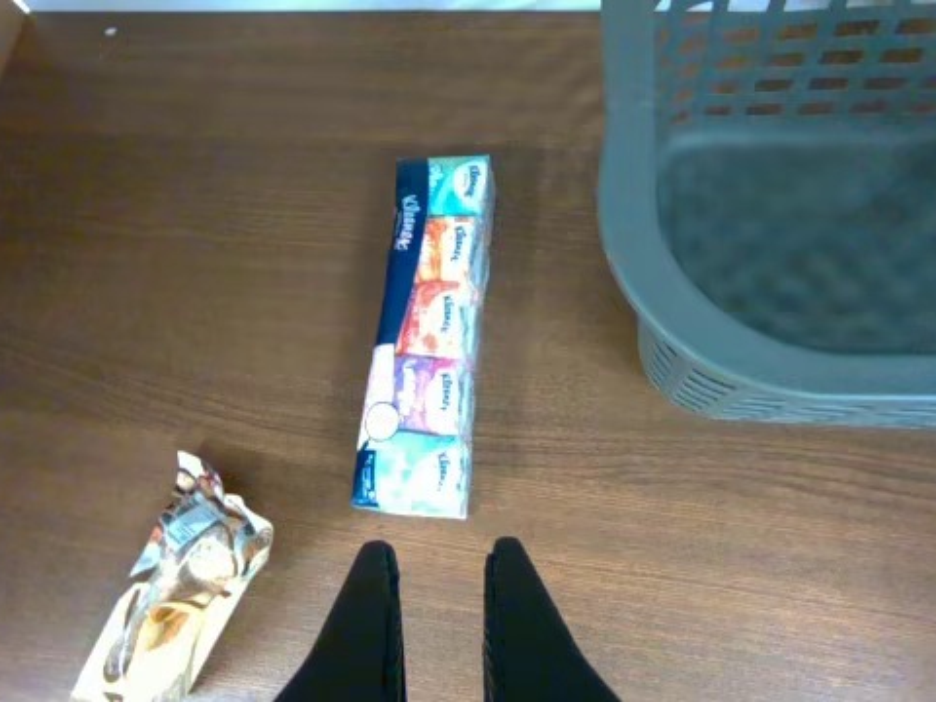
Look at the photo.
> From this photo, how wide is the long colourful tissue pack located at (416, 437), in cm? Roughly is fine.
Roughly 7cm
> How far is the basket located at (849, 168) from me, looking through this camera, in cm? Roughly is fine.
Roughly 47cm
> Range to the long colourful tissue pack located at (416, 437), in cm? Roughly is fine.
Roughly 43cm
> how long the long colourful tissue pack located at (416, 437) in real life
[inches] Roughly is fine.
Roughly 10in
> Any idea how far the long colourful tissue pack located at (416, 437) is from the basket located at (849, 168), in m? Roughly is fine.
Roughly 0.38m
